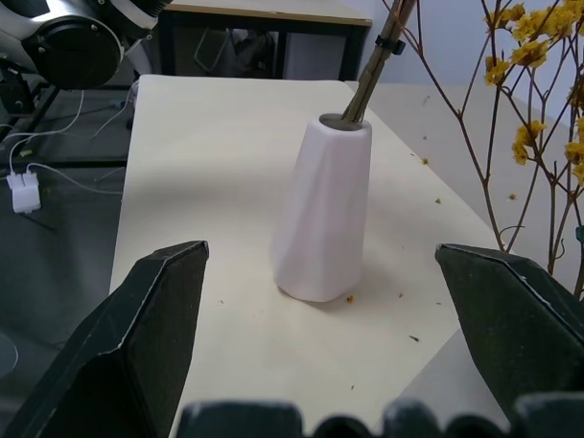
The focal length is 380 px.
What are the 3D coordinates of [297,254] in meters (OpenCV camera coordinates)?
(0.004, 0.027, 0.286)

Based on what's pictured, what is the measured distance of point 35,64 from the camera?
282mm

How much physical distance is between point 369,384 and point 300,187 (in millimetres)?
145

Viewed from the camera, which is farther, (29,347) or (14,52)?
(29,347)

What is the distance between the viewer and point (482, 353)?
0.083 meters

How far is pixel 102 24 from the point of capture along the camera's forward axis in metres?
0.284

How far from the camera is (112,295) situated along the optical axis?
0.067 meters

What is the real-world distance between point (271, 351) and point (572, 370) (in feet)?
0.754

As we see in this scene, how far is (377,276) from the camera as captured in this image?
34.5cm

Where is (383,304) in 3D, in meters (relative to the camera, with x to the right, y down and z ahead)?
(0.077, 0.072, 0.320)

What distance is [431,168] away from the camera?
527mm

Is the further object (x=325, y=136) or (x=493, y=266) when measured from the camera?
(x=325, y=136)

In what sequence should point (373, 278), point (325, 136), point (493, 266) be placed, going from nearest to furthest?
point (493, 266)
point (325, 136)
point (373, 278)

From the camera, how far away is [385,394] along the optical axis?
257mm

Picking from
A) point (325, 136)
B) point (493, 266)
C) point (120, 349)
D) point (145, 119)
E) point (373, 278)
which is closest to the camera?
point (120, 349)

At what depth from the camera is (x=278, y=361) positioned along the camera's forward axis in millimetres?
264

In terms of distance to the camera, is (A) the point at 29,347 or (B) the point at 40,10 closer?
(B) the point at 40,10

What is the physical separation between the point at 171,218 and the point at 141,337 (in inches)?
12.82

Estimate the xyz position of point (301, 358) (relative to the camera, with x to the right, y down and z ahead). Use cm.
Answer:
(0.7, 9.9, 26.9)

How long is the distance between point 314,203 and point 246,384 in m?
0.129

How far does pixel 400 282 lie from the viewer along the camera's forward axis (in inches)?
13.53
